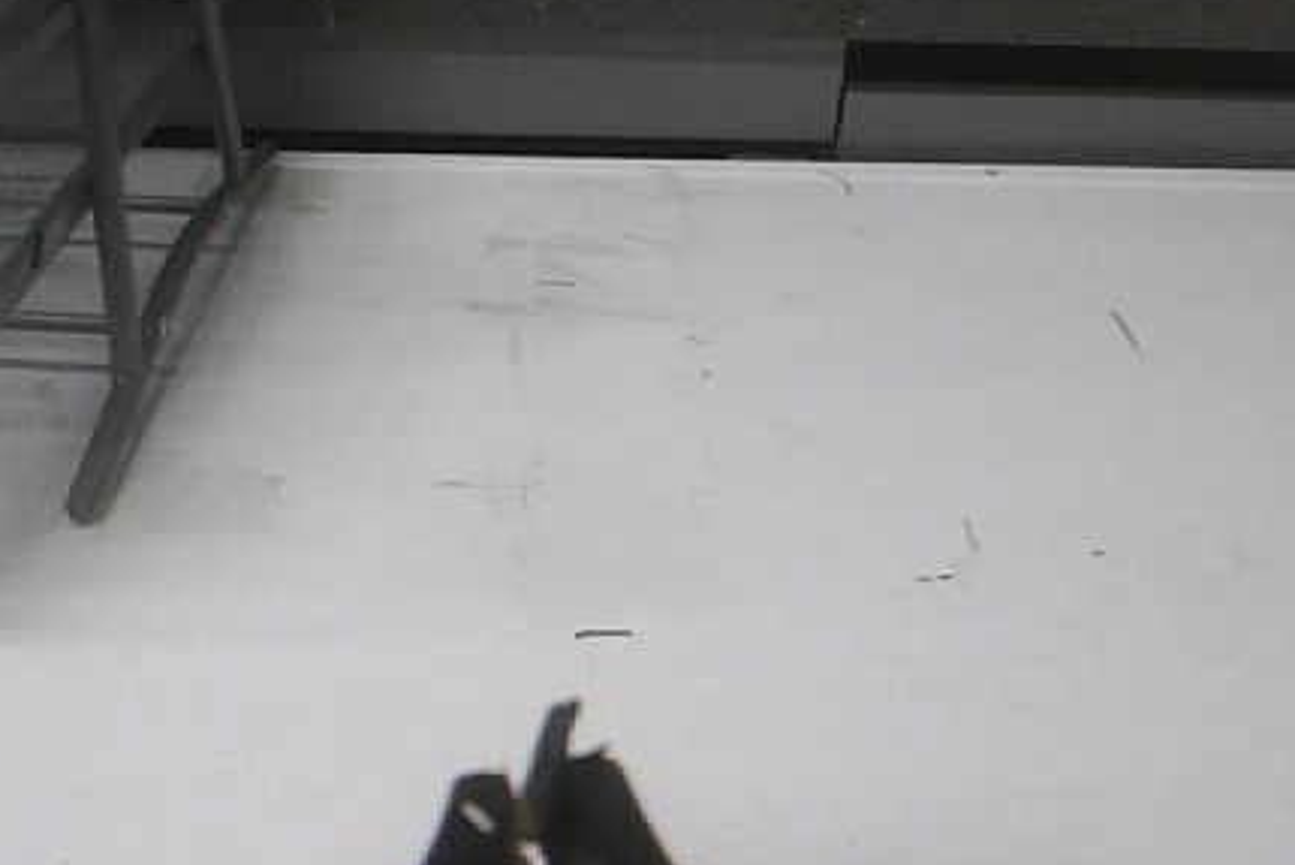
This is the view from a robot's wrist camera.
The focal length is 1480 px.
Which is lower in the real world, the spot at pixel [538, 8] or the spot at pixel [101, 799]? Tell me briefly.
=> The spot at pixel [101, 799] is lower.
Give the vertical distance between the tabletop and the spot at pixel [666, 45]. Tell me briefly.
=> Its height is 0.052 meters.
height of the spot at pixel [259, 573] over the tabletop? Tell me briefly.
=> It's 0.000 meters up.
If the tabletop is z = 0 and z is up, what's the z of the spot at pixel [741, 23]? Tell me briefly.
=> Its height is 0.065 meters.
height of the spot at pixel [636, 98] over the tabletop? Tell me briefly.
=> It's 0.028 meters up.
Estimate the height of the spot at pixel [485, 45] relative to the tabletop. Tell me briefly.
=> Its height is 0.052 meters.
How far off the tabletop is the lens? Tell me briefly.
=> The camera is at 0.248 meters.
